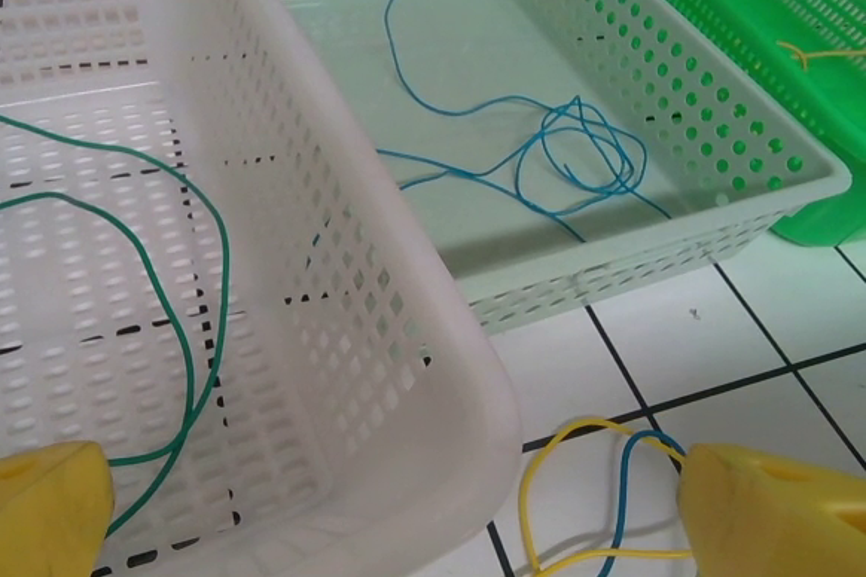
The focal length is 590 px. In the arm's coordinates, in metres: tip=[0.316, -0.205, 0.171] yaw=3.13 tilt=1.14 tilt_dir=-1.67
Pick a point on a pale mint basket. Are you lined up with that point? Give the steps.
Pale mint basket: pixel (688, 149)
Going straight down, the gripper lands at: (348, 552)
Gap right in the image ≈ 0.216 m
Gap up in the image ≈ 0.257 m
Image right, in the arm's axes = (cos(yaw), sin(yaw)) = (cos(3.13), sin(3.13)) = (-1.000, 0.012)
Image up, in the arm's axes = (-sin(yaw), cos(yaw)) = (-0.012, -1.000)
Move = gap right * image right + gap up * image up = 0.216 * (-1.000, 0.012) + 0.257 * (-0.012, -1.000) = (-0.219, -0.254) m
New position = tip + move = (0.316, -0.205) + (-0.219, -0.254) = (0.097, -0.459) m
Distance to move = sqrt((-0.219)^2 + (-0.254)^2) = 0.335 m
Lined up (within 0.02 m)? 0.335 >= 0.02, so no
